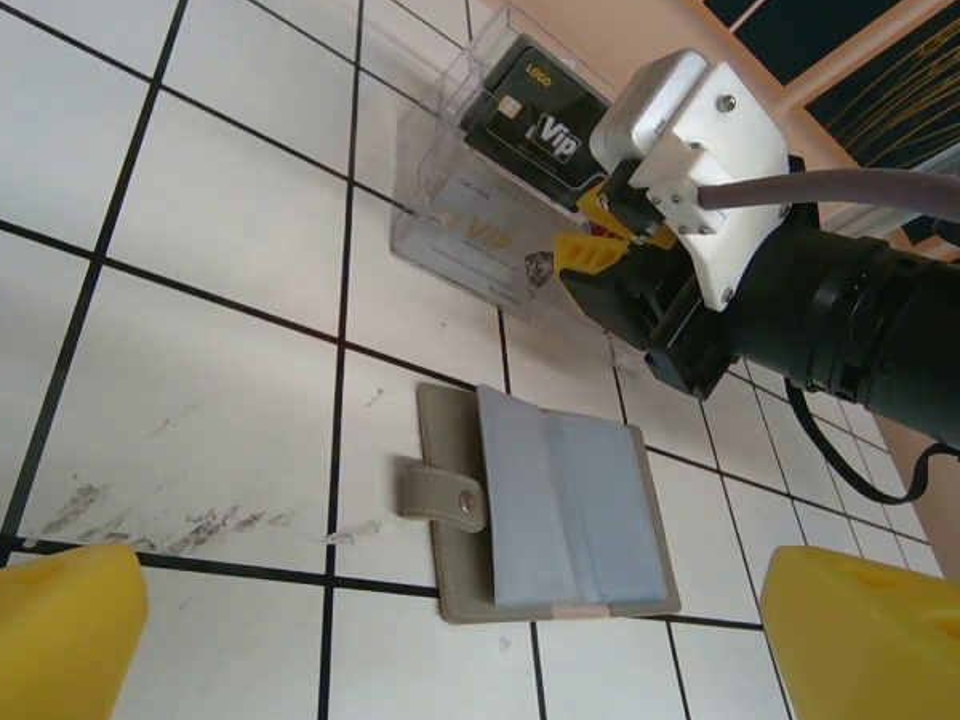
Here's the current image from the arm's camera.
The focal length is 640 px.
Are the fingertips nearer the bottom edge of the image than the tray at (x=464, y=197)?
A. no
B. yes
B
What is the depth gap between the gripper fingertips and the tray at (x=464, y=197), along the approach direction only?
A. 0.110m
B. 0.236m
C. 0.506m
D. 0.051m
B
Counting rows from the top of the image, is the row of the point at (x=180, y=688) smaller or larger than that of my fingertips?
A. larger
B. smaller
A
